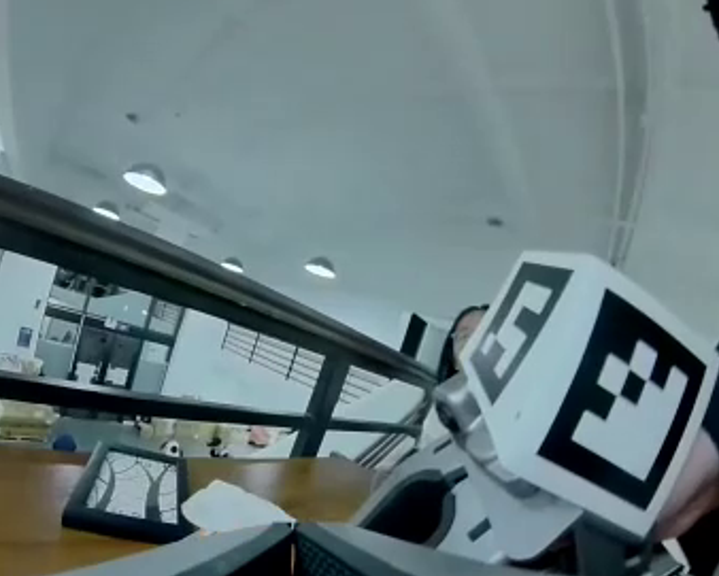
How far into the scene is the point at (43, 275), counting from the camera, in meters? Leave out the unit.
4.910

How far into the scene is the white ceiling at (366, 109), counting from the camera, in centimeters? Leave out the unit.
364.3

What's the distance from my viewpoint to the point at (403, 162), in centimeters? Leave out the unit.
437.5

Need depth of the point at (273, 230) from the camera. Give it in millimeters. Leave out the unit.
7360

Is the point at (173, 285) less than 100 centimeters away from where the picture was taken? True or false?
True.

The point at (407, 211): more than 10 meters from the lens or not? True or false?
False.

